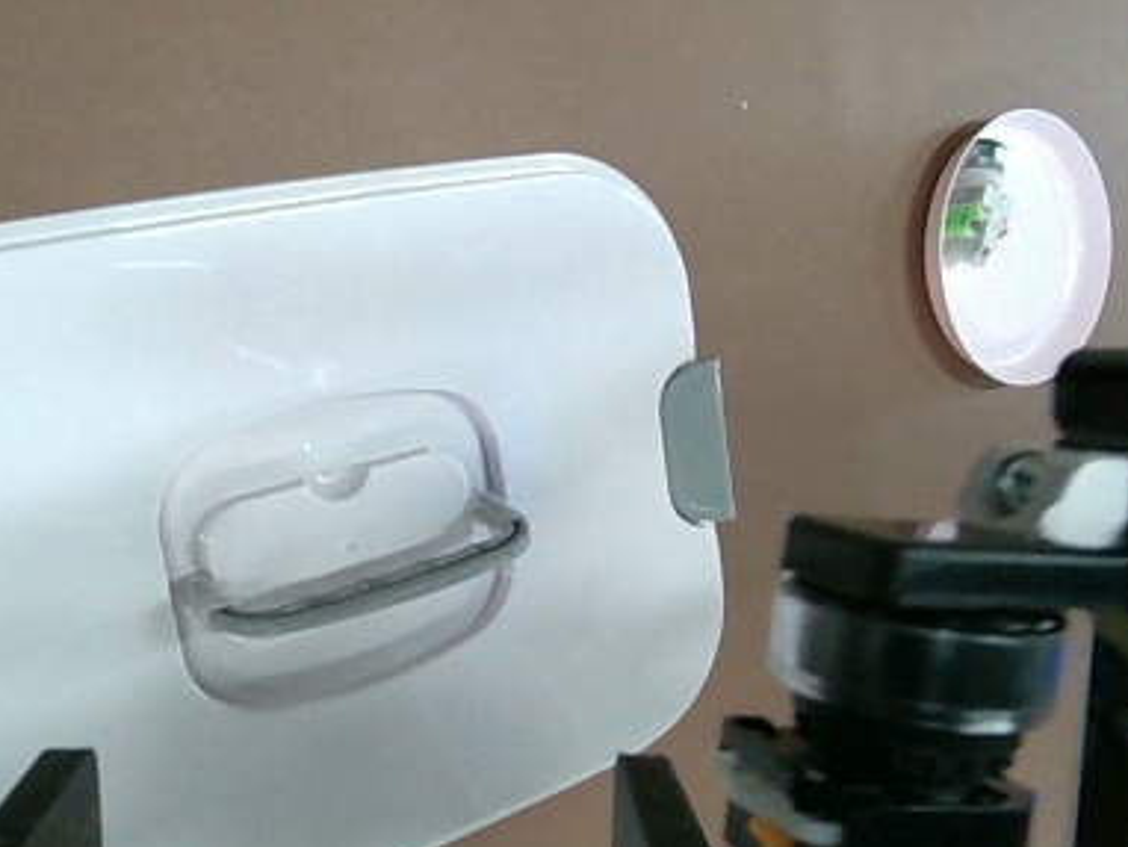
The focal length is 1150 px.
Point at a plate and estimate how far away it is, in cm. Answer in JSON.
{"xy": [1017, 243], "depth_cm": 77.1}
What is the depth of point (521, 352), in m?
0.414
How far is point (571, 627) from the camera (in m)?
0.433
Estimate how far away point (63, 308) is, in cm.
33.4
